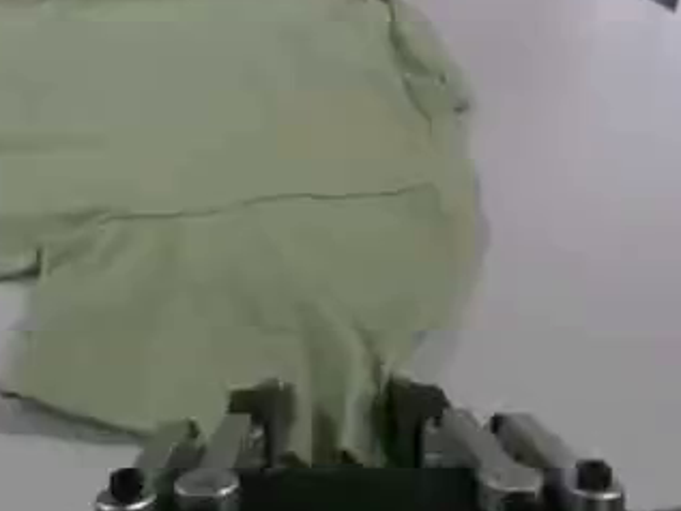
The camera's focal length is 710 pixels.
camera-nearest of the point at [578, 89] and the point at [649, 325] - the point at [649, 325]
camera-nearest of the point at [50, 466] and the point at [458, 355] - the point at [50, 466]
camera-nearest of the point at [523, 318] and the point at [600, 129] - the point at [523, 318]
the point at [660, 179] observed depth - 418 mm
